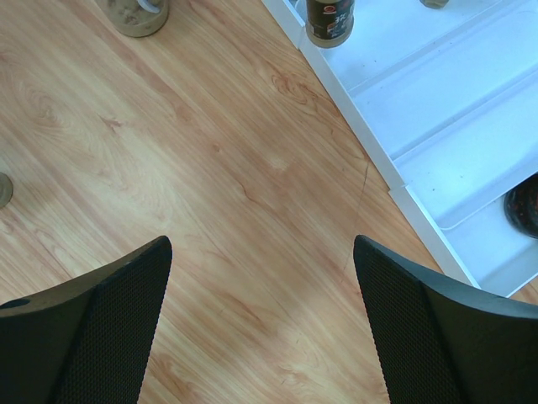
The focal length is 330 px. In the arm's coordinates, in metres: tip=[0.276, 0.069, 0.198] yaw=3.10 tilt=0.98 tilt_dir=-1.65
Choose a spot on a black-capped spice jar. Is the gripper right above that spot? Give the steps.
Black-capped spice jar: pixel (329, 24)
Where the gripper would land: (254, 241)
Gap right in the picture ~ 0.056 m
Gap up in the picture ~ 0.168 m
Picture right, in the arm's axes = (cos(yaw), sin(yaw)) = (cos(3.10), sin(3.10)) = (-0.999, 0.042)
Picture up, in the arm's axes = (-sin(yaw), cos(yaw)) = (-0.042, -0.999)
Move = gap right * picture right + gap up * picture up = 0.056 * (-0.999, 0.042) + 0.168 * (-0.042, -0.999) = (-0.063, -0.165) m
Target = tip + move = (0.276, 0.069) + (-0.063, -0.165) = (0.213, -0.096) m
Distance to move = sqrt((-0.063)**2 + (-0.165)**2) = 0.177 m
Lined up (within 0.02 m)? 0.177 >= 0.02, so no
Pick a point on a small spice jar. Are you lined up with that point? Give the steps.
Small spice jar: pixel (522, 199)
Where the gripper would land: (254, 241)
Gap right in the picture ~ 0.260 m
Gap up in the picture ~ 0.039 m
Picture right, in the arm's axes = (cos(yaw), sin(yaw)) = (cos(3.10), sin(3.10)) = (-0.999, 0.042)
Picture up, in the arm's axes = (-sin(yaw), cos(yaw)) = (-0.042, -0.999)
Move = gap right * picture right + gap up * picture up = 0.260 * (-0.999, 0.042) + 0.039 * (-0.042, -0.999) = (-0.261, -0.028) m
Target = tip + move = (0.276, 0.069) + (-0.261, -0.028) = (0.015, 0.041) m
Distance to move = sqrt((-0.261)**2 + (-0.028)**2) = 0.262 m
Lined up (within 0.02 m)? 0.262 >= 0.02, so no
